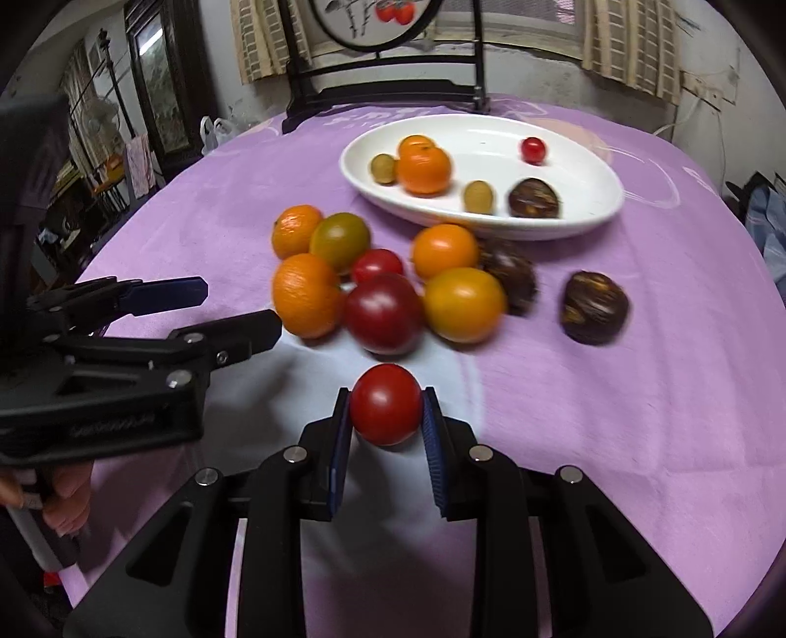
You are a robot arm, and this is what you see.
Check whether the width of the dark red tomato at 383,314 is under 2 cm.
no
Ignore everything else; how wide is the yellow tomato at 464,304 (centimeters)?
Best guess: 3.8 cm.
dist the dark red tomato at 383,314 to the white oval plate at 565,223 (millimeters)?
Approximately 119 mm.
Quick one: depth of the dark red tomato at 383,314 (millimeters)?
Around 132 mm.
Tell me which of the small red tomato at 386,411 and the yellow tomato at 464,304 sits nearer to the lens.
Closer: the small red tomato
